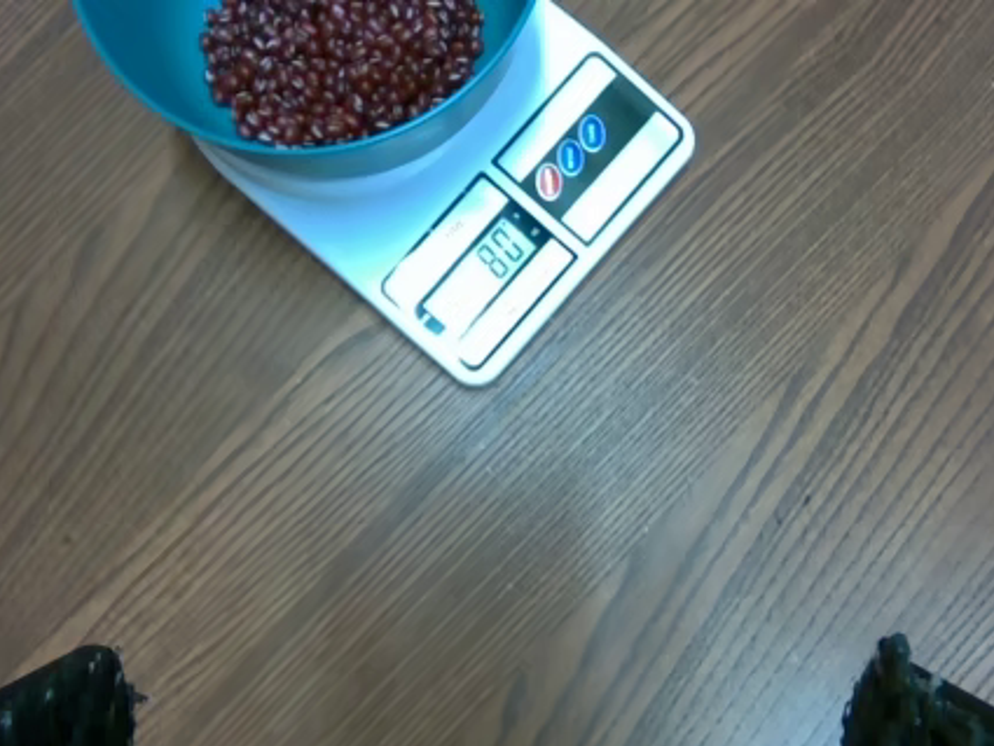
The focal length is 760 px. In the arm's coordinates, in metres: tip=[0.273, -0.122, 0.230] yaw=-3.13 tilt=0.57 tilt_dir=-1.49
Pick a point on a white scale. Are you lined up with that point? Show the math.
White scale: at (464, 237)
Spot straight below the gripper: (520, 564)
Offset right in the image ≈ -0.024 m
Offset up in the image ≈ 0.138 m
Image right, in the arm's axes = (cos(yaw), sin(yaw)) = (cos(-3.13), sin(-3.13)) = (-1.000, -0.012)
Image up, in the arm's axes = (-sin(yaw), cos(yaw)) = (0.012, -1.000)
Move = offset right × image right + offset up × image up = -0.024 × (-1.000, -0.012) + 0.138 × (0.012, -1.000) = (0.026, -0.138) m
Target = tip + move = (0.273, -0.122) + (0.026, -0.138) = (0.299, -0.260) m
Distance to move = √(0.026² + (-0.138)²) = 0.140 m
Lined up (within 0.02 m)? 0.140 ≥ 0.02, so no
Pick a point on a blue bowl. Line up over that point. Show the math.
Blue bowl: at (136, 54)
Spot straight below the gripper: (520, 564)
Offset right in the image ≈ -0.137 m
Offset up in the image ≈ 0.184 m
Image right, in the arm's axes = (cos(yaw), sin(yaw)) = (cos(-3.13), sin(-3.13)) = (-1.000, -0.012)
Image up, in the arm's axes = (-sin(yaw), cos(yaw)) = (0.012, -1.000)
Move = offset right × image right + offset up × image up = -0.137 × (-1.000, -0.012) + 0.184 × (0.012, -1.000) = (0.139, -0.182) m
Target = tip + move = (0.273, -0.122) + (0.139, -0.182) = (0.412, -0.304) m
Distance to move = √(0.139² + (-0.182)²) = 0.229 m
Already lined up (within 0.02 m)? 0.229 ≥ 0.02, so no
